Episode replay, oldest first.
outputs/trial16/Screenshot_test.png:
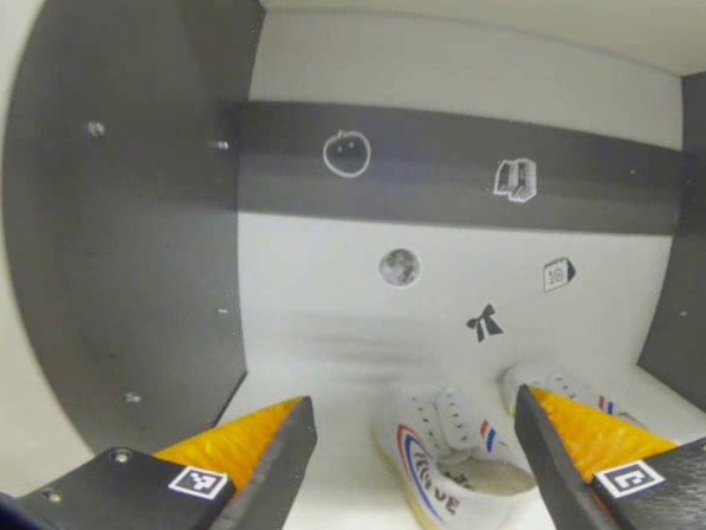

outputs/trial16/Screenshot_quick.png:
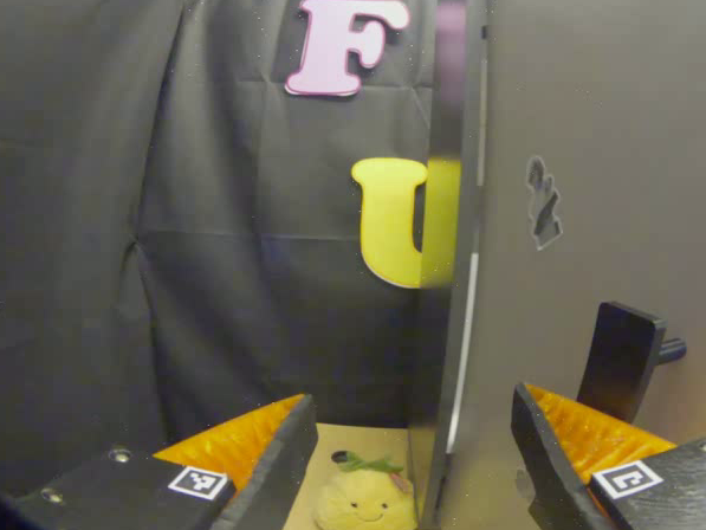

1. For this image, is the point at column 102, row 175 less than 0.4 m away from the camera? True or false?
False.
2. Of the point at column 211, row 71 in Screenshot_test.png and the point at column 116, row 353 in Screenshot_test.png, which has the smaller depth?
Out of the point at column 211, row 71 in Screenshot_test.png and the point at column 116, row 353 in Screenshot_test.png, closest to the camera is the point at column 116, row 353 in Screenshot_test.png.
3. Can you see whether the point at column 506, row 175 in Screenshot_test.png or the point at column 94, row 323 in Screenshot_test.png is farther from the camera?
In terms of distance to the camera, between the point at column 506, row 175 in Screenshot_test.png and the point at column 94, row 323 in Screenshot_test.png the larger belongs to the point at column 506, row 175 in Screenshot_test.png.
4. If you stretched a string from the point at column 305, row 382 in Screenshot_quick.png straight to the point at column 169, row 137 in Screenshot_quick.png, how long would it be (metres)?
From the point at column 305, row 382 in Screenshot_quick.png to the point at column 169, row 137 in Screenshot_quick.png it is 0.766 m.
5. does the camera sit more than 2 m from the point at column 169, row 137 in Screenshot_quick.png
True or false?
False.
